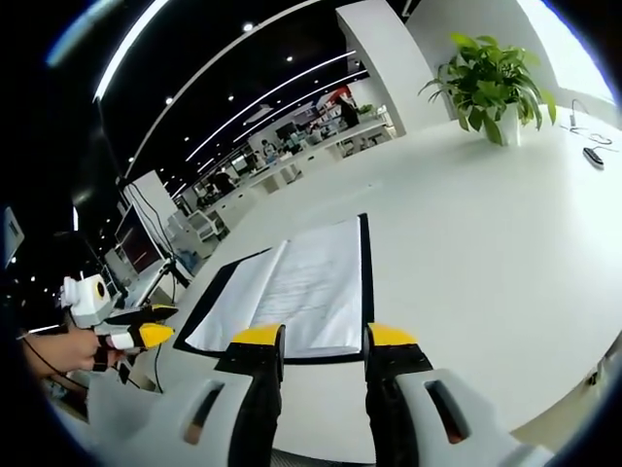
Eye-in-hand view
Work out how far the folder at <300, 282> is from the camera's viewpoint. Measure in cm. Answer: 33
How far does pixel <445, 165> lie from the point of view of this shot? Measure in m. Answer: 0.45
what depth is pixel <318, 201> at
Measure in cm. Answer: 67
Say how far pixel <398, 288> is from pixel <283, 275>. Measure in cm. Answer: 22
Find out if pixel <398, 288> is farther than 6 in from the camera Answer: Yes.
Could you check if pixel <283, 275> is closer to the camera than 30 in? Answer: Yes.
